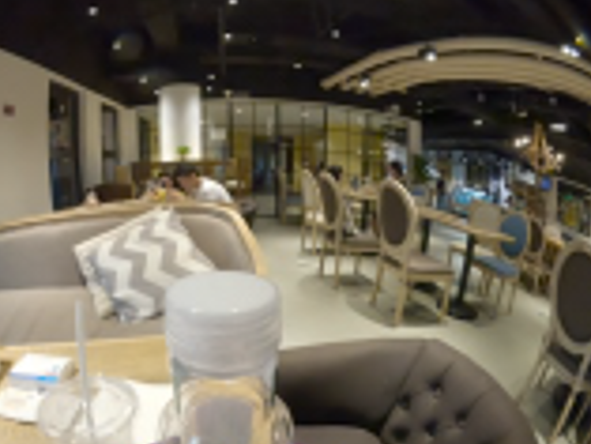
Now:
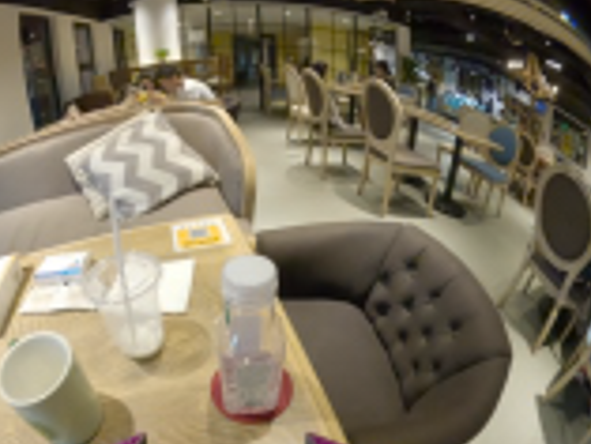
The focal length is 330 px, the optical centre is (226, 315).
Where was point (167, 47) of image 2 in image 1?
[188, 143]
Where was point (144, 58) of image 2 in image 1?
[166, 153]
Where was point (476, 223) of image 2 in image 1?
[488, 324]
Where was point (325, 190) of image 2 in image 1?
[337, 301]
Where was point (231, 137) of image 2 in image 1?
[243, 241]
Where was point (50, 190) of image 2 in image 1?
[55, 277]
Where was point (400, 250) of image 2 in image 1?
[424, 369]
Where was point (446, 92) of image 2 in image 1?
[454, 188]
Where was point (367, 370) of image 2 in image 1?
out of view
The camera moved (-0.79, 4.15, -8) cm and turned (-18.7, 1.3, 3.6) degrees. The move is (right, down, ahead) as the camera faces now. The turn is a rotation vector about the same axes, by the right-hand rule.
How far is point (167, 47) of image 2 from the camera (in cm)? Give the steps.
Match in image 1: (188, 143)
Lens distortion: too large to triangulate
Estimated depth: about 346.8 cm
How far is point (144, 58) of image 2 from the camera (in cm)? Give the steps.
Match in image 1: (166, 153)
Lens distortion: too large to triangulate
Estimated depth: about 352.7 cm
